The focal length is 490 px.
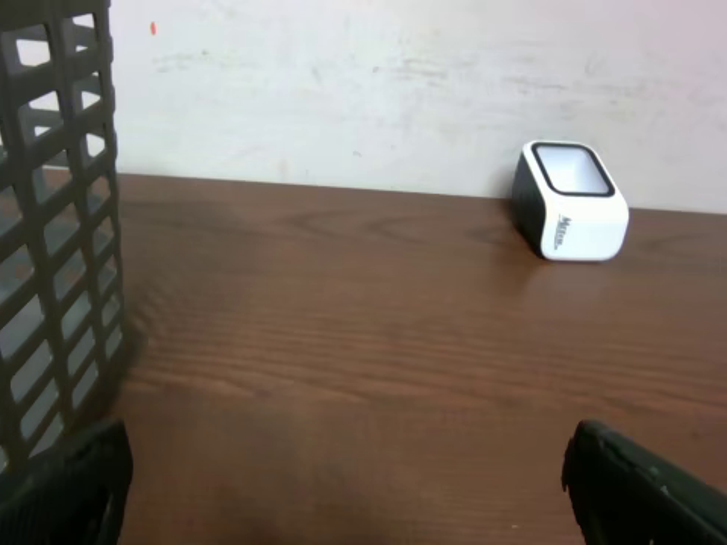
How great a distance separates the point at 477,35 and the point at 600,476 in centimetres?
52.6

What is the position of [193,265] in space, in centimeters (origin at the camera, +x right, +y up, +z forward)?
(-15.0, 0.6, 42.7)

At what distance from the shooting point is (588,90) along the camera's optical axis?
1.825 ft

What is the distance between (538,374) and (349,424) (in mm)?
147

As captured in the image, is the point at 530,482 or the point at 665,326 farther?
the point at 665,326

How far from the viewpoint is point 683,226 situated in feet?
2.005

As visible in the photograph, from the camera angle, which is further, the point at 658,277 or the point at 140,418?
the point at 658,277

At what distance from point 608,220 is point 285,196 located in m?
0.338

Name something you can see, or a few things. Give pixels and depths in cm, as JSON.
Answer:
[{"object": "scanner", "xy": [571, 200], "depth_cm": 47.8}]

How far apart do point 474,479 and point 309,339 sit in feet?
0.486

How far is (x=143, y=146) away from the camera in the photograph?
56.9 cm

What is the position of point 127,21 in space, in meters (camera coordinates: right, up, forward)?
(-0.247, 0.263, 0.503)

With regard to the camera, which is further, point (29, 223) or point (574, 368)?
point (574, 368)

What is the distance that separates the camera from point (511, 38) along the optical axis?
1.718ft

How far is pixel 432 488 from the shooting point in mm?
270

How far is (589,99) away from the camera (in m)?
0.562

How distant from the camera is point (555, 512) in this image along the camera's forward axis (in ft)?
0.872

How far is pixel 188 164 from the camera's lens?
1.906 ft
